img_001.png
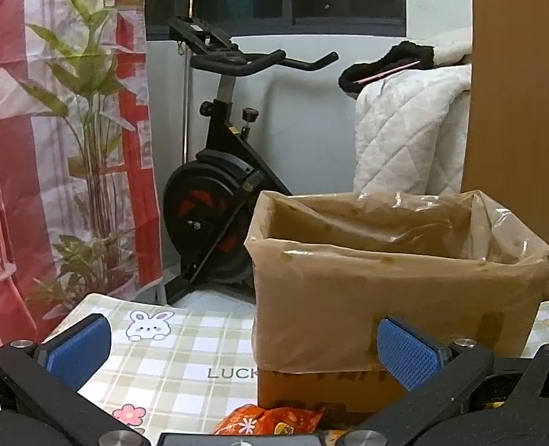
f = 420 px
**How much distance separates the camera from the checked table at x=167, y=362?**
0.549 m

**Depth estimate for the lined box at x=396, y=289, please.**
0.360 m

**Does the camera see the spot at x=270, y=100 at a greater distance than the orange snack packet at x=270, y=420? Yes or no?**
yes

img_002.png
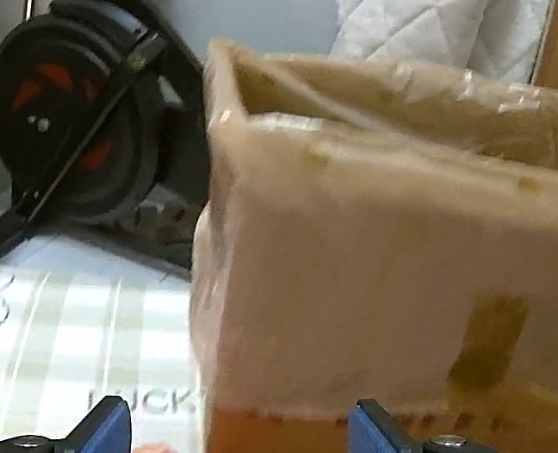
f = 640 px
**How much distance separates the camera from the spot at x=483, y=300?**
0.273 m

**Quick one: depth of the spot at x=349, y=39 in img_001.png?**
1.315 m

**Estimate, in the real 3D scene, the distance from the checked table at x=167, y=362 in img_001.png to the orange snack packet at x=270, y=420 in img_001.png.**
0.225 m

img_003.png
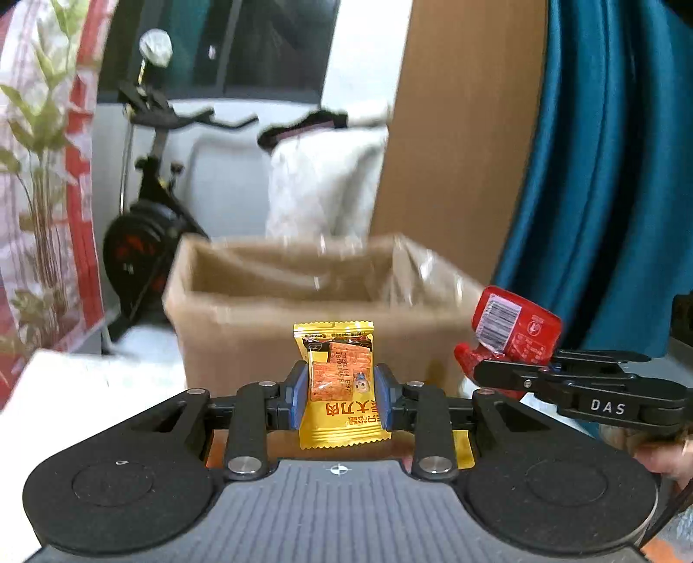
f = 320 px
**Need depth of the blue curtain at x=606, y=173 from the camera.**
0.430 m

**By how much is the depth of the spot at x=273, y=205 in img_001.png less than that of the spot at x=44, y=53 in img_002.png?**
0.710 m

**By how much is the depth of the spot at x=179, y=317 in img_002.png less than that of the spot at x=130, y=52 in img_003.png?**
0.499 m

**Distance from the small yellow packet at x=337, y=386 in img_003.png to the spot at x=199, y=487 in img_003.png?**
0.085 m

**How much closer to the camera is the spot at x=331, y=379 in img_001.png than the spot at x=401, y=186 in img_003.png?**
0.229 m

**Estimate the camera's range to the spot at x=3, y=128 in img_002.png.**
1.368 m

